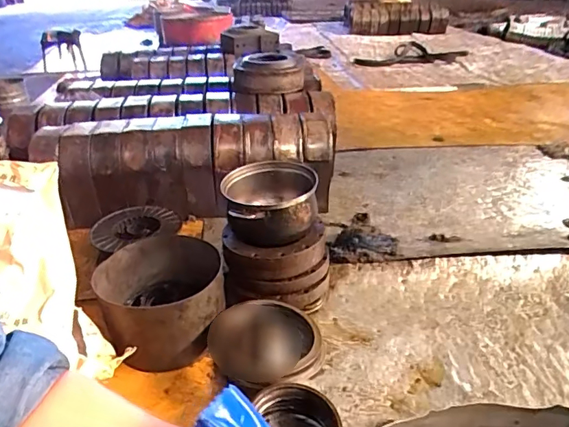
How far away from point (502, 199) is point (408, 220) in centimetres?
42.3

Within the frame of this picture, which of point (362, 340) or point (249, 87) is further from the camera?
point (249, 87)

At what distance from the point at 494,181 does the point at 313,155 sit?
0.76 m

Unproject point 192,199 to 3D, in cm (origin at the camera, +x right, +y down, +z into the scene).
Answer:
(-27.4, -4.2, 138.8)

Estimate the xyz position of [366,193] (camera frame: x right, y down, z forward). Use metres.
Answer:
(0.274, -0.069, 1.588)

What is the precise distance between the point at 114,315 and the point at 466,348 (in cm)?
71.0

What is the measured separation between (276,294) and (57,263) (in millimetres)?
445

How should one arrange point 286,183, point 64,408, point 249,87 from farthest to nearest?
point 249,87 > point 286,183 > point 64,408

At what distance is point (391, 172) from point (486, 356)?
890mm

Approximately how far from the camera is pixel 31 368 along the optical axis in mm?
298

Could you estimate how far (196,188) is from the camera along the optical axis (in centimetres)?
138.0

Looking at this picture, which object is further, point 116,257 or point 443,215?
point 443,215

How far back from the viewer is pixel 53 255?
2.970ft

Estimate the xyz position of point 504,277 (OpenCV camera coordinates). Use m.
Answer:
(0.533, 0.156, 1.166)

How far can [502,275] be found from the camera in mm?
1168

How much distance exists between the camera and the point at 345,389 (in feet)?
2.88

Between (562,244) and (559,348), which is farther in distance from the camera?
(562,244)

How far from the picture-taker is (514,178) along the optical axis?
1766 millimetres

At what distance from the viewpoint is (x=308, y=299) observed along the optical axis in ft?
3.35

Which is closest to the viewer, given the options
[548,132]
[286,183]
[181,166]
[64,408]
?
[64,408]

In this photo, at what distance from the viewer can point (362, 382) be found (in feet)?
2.94

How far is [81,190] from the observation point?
4.621 feet

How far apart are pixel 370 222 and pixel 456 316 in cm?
41.0
